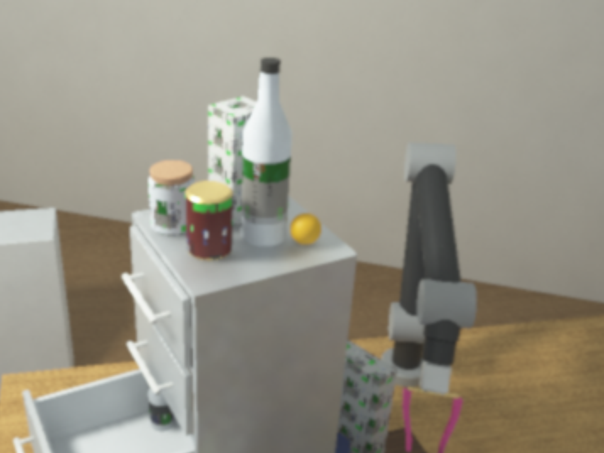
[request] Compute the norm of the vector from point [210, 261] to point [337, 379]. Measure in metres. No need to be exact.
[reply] ~0.3 meters
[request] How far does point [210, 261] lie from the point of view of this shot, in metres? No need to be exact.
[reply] The camera is 1.2 meters from point [210, 261].
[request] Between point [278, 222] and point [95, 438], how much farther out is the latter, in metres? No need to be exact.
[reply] That's about 0.2 meters.
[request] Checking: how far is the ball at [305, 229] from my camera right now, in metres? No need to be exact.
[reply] The ball at [305, 229] sits about 1.2 meters away.
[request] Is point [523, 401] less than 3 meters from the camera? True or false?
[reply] True
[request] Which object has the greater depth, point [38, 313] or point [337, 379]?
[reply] Probably point [38, 313].
